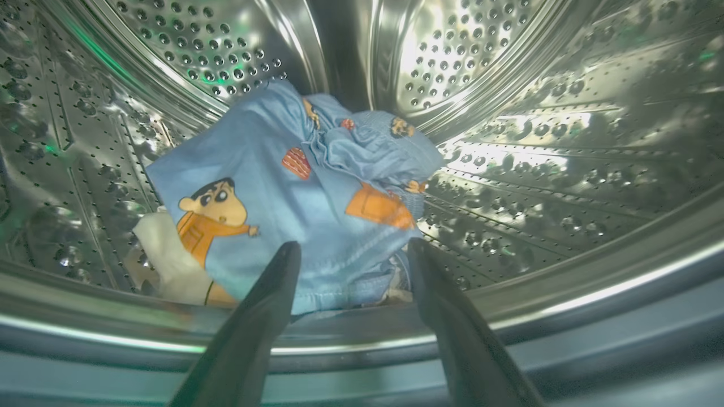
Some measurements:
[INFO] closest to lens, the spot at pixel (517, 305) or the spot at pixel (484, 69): The spot at pixel (517, 305).
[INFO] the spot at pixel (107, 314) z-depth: 108 millimeters.
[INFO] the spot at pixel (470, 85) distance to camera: 310 millimeters.
